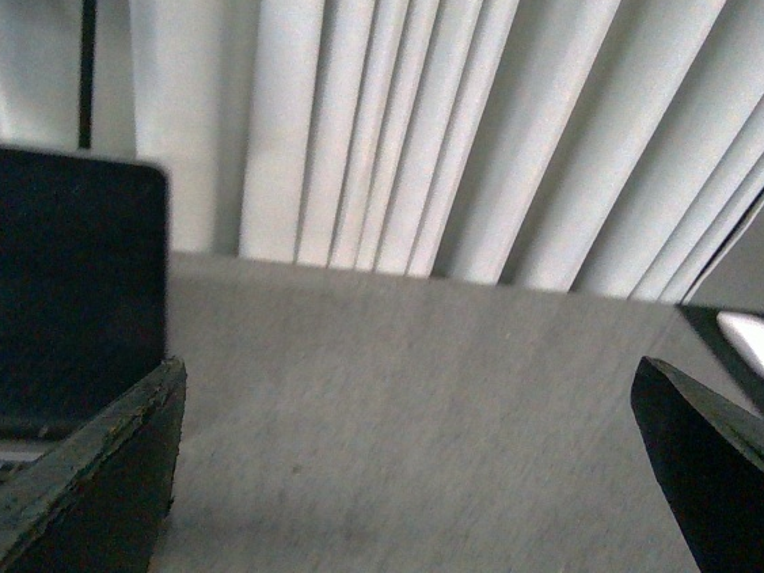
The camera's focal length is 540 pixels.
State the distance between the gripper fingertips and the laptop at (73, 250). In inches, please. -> Approximately 10.2 in.
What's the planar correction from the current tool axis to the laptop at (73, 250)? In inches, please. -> 6.5 in left / 3.0 in down.
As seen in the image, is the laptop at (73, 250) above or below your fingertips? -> Above.
